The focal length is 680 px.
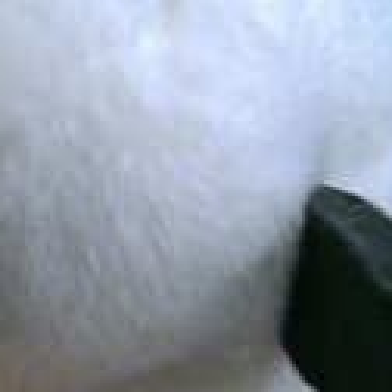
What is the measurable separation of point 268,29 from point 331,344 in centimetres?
3.9

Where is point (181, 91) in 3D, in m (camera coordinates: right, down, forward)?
(-0.002, -0.012, 0.081)

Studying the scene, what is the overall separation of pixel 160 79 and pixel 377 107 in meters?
0.036

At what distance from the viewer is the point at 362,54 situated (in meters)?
0.104

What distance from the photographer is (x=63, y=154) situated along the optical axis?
0.079m

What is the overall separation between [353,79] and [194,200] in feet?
0.100

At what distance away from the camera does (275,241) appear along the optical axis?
3.56 inches

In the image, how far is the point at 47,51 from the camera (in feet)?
0.252

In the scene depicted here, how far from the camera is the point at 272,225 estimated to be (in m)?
0.089

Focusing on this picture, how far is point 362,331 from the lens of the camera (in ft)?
0.262

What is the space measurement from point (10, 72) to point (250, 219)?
0.034 m

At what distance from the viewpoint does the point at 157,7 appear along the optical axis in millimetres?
80

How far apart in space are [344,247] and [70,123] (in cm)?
3.5

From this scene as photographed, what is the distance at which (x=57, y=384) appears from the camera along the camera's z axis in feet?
0.284

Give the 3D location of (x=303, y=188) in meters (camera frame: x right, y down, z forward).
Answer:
(0.013, -0.001, 0.093)

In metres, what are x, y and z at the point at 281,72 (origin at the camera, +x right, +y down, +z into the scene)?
(0.010, -0.015, 0.088)

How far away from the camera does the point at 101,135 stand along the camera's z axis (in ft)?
0.259
